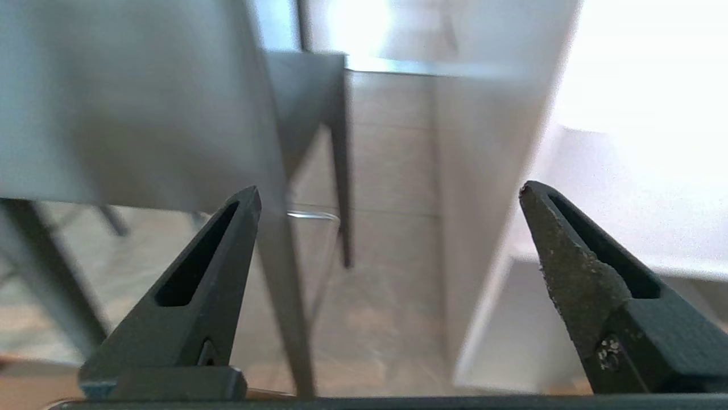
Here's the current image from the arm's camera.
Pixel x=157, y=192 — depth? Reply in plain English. It's roughly 355 mm from the lens.
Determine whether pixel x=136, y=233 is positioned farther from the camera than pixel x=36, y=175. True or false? true
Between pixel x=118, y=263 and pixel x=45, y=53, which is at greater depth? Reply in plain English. My answer is pixel x=118, y=263.
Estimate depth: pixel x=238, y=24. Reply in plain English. The depth is 253 mm.
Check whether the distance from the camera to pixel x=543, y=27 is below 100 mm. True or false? false
